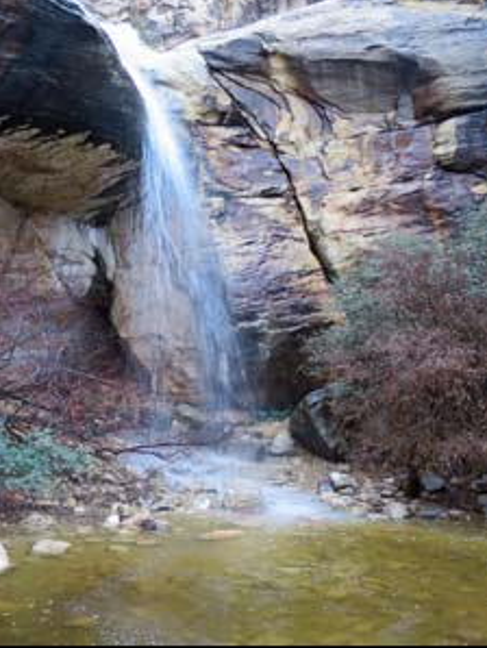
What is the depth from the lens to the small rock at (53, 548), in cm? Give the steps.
Edges: (31, 546), (69, 548)
Physical size across the line of sight ~ 27.6 cm
Apparent size = sqrt((69 - 31)**2 + (548 - 546)**2) = 38 px
Focal length ~ 770 px
Depth = focal length * physical size / apparent size = 770 * 27.6 / 38 = 559.3 cm
